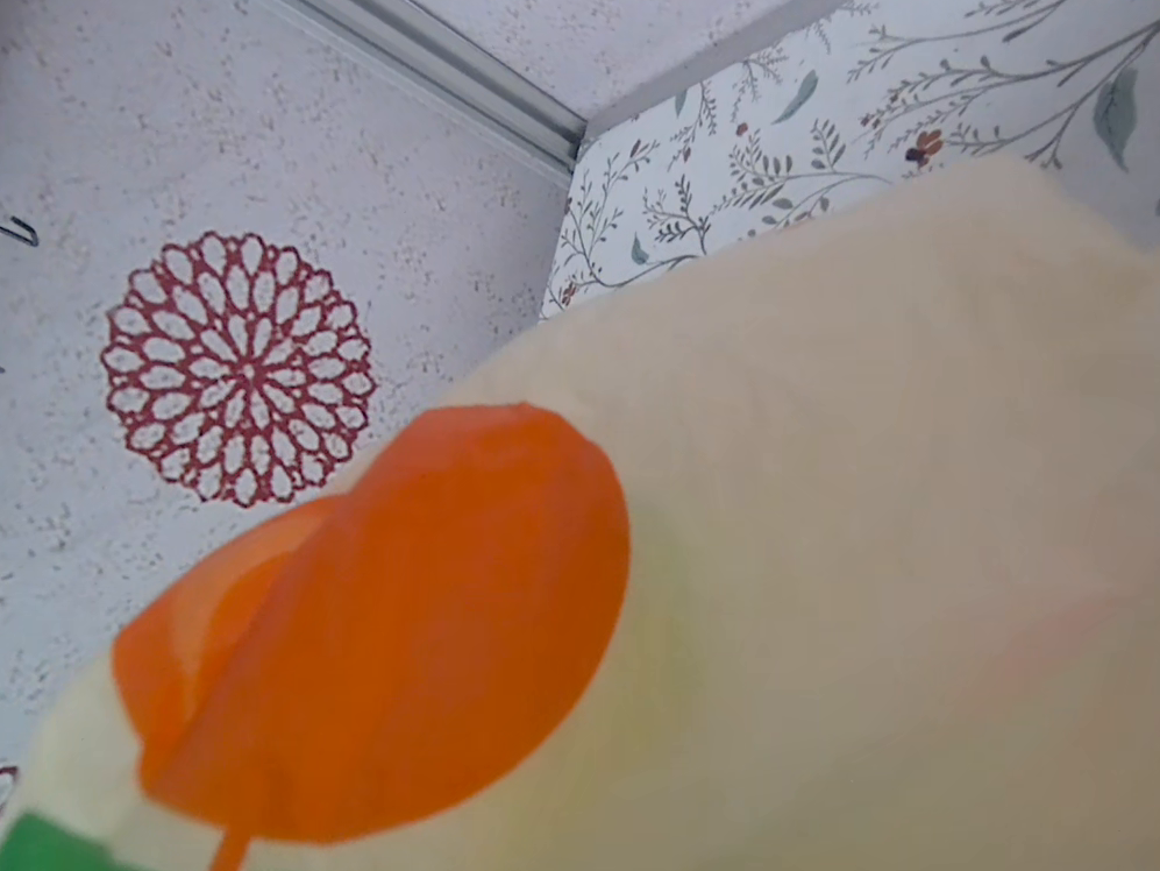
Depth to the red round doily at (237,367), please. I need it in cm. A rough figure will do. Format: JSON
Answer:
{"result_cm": 52}
